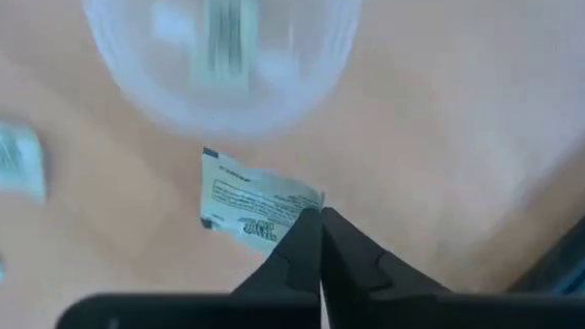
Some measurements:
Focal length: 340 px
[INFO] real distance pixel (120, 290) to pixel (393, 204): 18 centimetres
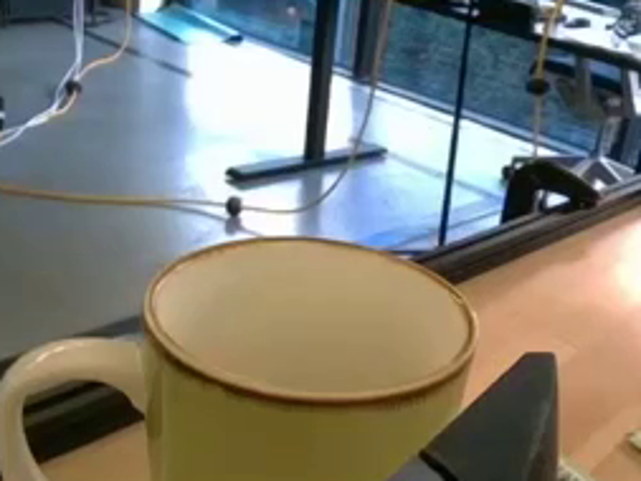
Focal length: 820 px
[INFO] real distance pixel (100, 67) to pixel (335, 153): 150 centimetres
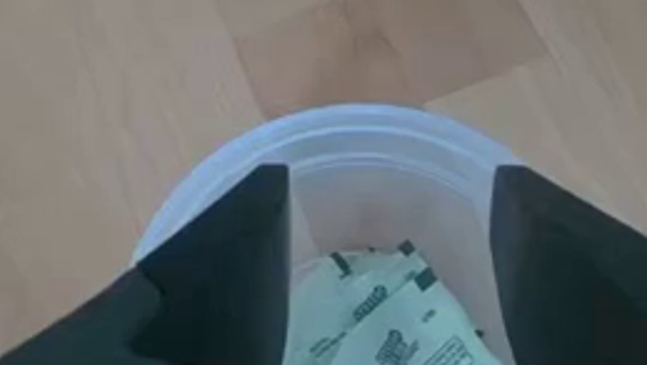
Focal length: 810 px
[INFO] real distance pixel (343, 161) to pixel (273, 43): 8 centimetres
